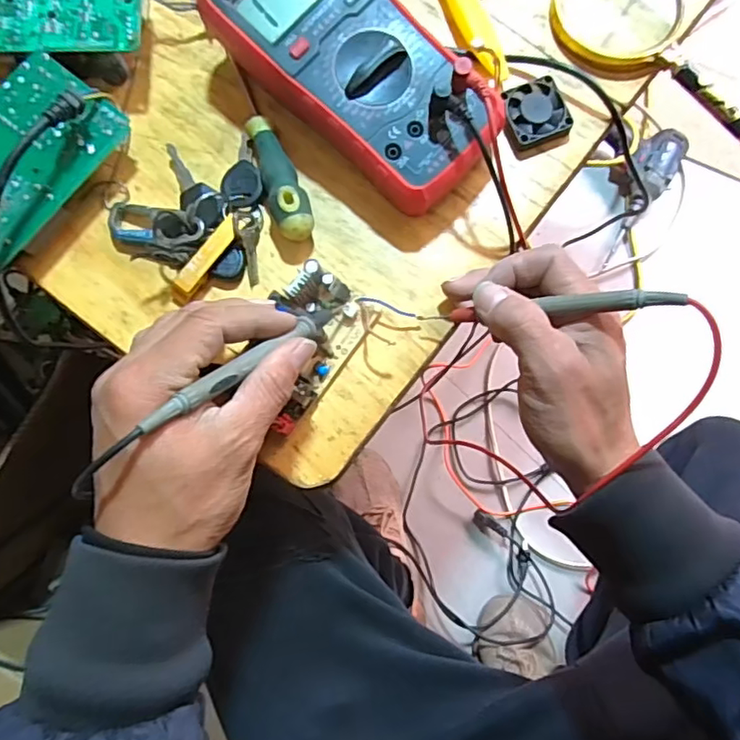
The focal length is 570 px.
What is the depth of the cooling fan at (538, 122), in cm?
38.1
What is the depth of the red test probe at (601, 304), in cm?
31.1
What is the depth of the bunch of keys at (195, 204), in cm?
35.2
